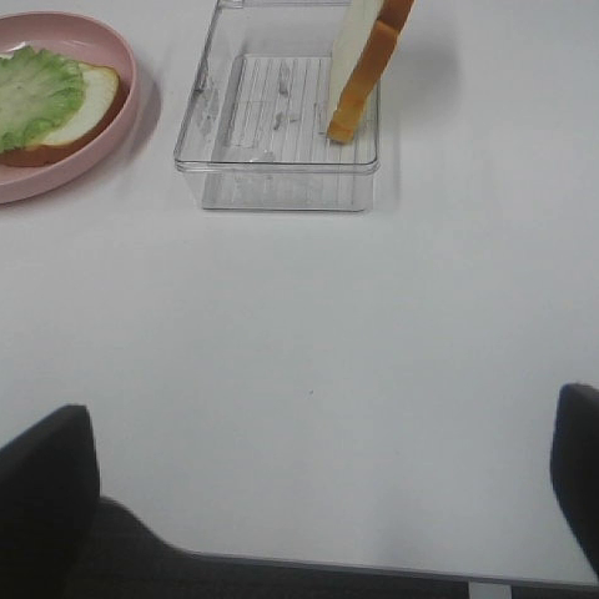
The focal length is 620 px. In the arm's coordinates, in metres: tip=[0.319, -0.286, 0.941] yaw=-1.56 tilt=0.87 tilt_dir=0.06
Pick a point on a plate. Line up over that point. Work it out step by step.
Plate: pixel (102, 149)
Where the gripper would land: (328, 549)
Gap right in the image ≈ -0.154 m
Gap up in the image ≈ 0.266 m
Image right, in the arm's axes = (cos(yaw), sin(yaw)) = (cos(-1.56), sin(-1.56)) = (0.011, -1.000)
Image up, in the arm's axes = (-sin(yaw), cos(yaw)) = (1.000, 0.011)
Move = gap right * image right + gap up * image up = -0.154 * (0.011, -1.000) + 0.266 * (1.000, 0.011) = (0.264, 0.157) m
New position = tip + move = (0.319, -0.286) + (0.264, 0.157) = (0.583, -0.129) m
Distance to move = sqrt(0.264^2 + 0.157^2) = 0.307 m
Lined up before the move (within 0.02 m)? 0.307 >= 0.02, so no
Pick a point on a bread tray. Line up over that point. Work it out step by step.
Bread tray: pixel (275, 174)
Where the gripper would land: (328, 549)
Gap right in the image ≈ -0.028 m
Gap up in the image ≈ 0.216 m
Image right, in the arm's axes = (cos(yaw), sin(yaw)) = (cos(-1.56), sin(-1.56)) = (0.011, -1.000)
Image up, in the arm's axes = (-sin(yaw), cos(yaw)) = (1.000, 0.011)
Move = gap right * image right + gap up * image up = -0.028 * (0.011, -1.000) + 0.216 * (1.000, 0.011) = (0.216, 0.030) m
New position = tip + move = (0.319, -0.286) + (0.216, 0.030) = (0.535, -0.256) m
Distance to move = sqrt(0.216^2 + 0.030^2) = 0.218 m
Lined up before the move (within 0.02 m)? 0.218 >= 0.02, so no
